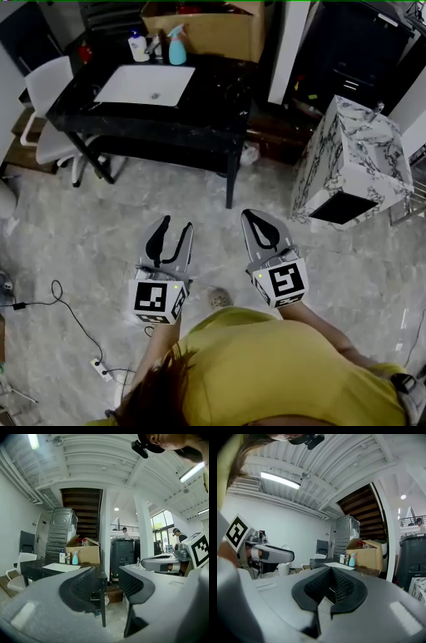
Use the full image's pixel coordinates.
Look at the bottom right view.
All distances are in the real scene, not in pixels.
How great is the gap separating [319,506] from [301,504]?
0.816 metres

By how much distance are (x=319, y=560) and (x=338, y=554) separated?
26.21 inches

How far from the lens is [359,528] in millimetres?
1585

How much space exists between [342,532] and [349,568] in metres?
0.993

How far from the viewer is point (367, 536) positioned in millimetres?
2250

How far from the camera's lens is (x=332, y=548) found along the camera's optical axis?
3454 millimetres

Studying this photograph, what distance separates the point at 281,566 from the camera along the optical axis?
174.3 centimetres

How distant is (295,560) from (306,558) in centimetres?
45.8

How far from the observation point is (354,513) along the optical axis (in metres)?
1.910

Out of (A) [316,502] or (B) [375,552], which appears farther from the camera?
(A) [316,502]

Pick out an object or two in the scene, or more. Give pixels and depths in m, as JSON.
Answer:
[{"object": "spray bottle", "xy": [351, 560], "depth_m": 0.826}]

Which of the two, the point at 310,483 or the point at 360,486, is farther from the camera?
the point at 310,483

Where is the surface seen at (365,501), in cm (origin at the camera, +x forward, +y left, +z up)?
(138.1, -127.2, 112.0)

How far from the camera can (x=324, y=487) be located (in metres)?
1.447

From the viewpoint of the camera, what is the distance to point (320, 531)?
10.284 ft

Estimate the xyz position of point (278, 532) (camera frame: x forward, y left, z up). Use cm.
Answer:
(223.6, 167.5, 23.6)

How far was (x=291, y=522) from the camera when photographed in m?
2.494

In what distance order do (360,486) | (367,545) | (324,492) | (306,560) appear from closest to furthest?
(367,545), (360,486), (324,492), (306,560)
